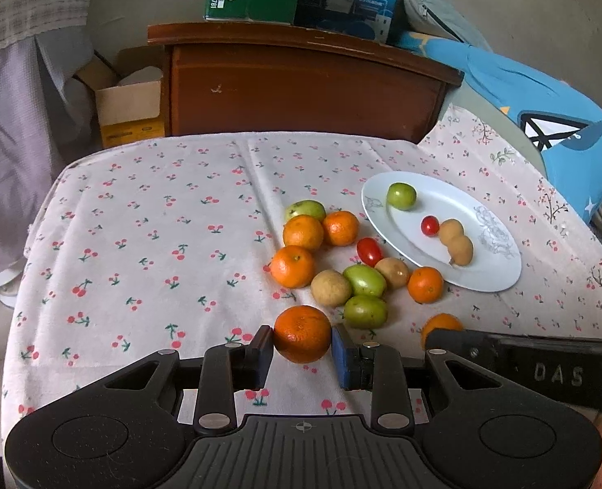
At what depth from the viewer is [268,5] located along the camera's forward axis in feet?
0.97

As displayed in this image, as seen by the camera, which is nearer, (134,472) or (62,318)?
(134,472)

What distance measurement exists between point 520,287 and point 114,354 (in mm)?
373

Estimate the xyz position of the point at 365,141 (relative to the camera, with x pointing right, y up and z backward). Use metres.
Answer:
(0.102, 0.164, -0.461)

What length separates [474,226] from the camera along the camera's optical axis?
1.108 feet

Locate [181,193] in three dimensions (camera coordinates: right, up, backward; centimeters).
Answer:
(-12.4, 5.3, -29.7)

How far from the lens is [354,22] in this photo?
514 mm

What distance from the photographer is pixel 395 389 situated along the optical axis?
0.235ft

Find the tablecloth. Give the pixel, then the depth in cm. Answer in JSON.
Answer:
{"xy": [141, 229], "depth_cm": 24.7}

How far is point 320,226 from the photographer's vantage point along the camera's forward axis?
25.0cm

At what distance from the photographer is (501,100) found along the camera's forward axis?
0.36 m

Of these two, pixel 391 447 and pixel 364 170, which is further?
pixel 364 170

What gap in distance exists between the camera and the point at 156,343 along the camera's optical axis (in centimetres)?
17.2

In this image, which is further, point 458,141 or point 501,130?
point 458,141

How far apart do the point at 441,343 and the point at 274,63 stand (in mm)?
382

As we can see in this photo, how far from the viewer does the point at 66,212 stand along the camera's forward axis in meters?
0.25

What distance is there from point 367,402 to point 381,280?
88 millimetres

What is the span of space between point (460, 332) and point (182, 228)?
0.757ft
